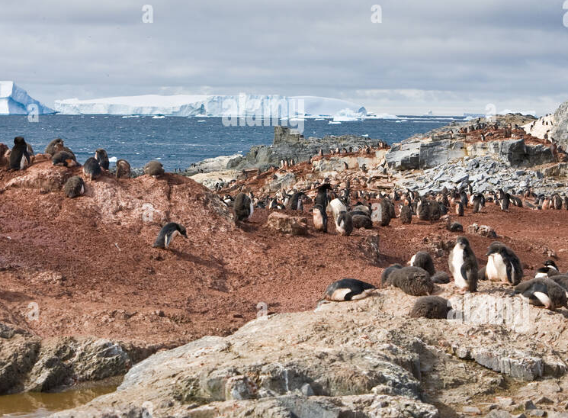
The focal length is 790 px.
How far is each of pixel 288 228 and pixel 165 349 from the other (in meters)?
9.65

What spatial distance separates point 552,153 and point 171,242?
1397 inches

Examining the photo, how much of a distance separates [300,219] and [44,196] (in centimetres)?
732

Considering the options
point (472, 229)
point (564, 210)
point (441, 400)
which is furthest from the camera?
point (564, 210)

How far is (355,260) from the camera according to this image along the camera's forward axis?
70.5 feet

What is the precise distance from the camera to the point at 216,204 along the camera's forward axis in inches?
874

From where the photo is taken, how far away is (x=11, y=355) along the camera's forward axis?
11.8 meters

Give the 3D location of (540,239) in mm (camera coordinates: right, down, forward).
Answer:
(10002, 1183, 31191)

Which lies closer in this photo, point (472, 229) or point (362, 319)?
point (362, 319)

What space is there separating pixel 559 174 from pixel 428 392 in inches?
1578

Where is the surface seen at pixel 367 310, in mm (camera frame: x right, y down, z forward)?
(1385, 1691, 13356)

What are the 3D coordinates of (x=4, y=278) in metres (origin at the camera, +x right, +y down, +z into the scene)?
(-5.94, 1.46, 16.69)

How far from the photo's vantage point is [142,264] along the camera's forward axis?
1913 centimetres

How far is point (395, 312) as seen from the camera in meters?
13.1

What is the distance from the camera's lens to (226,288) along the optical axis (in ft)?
62.8

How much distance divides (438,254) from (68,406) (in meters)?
15.0

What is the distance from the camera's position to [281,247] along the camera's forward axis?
70.9 ft

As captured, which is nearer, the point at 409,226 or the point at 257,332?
the point at 257,332

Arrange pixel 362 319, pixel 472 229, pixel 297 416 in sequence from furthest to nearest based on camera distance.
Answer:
pixel 472 229, pixel 362 319, pixel 297 416

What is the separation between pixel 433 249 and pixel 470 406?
14690 mm

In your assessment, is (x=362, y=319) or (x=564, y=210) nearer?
(x=362, y=319)

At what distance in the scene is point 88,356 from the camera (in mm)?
12342

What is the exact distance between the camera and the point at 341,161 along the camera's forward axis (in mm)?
54876
